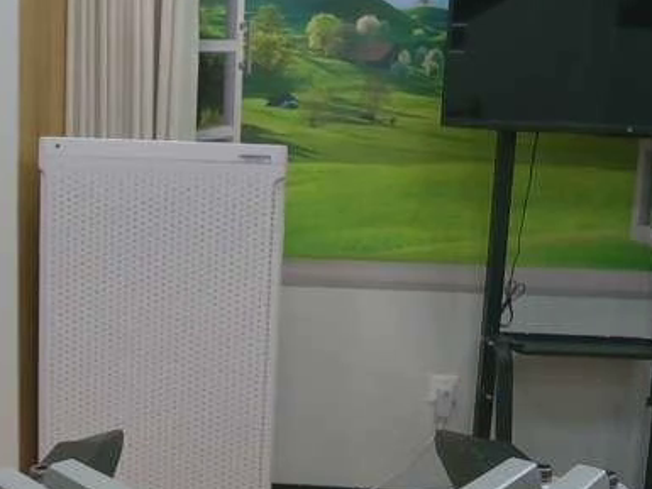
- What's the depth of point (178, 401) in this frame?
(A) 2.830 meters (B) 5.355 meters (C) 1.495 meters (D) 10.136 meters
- C
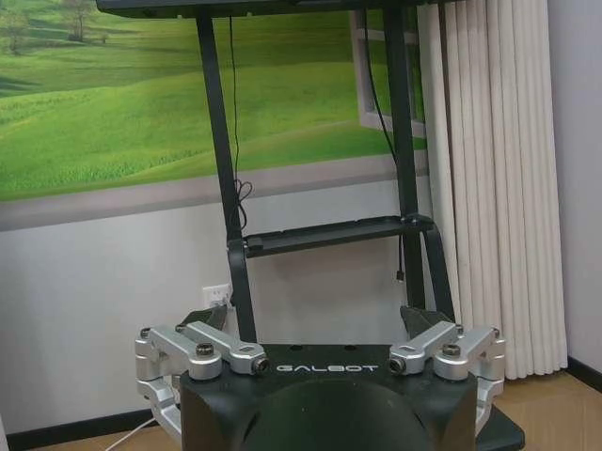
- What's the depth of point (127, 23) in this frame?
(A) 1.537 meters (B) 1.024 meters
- B
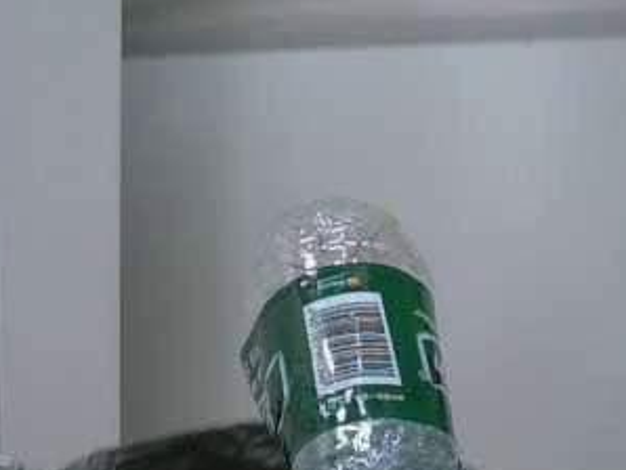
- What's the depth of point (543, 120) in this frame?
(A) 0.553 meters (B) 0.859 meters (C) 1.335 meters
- B
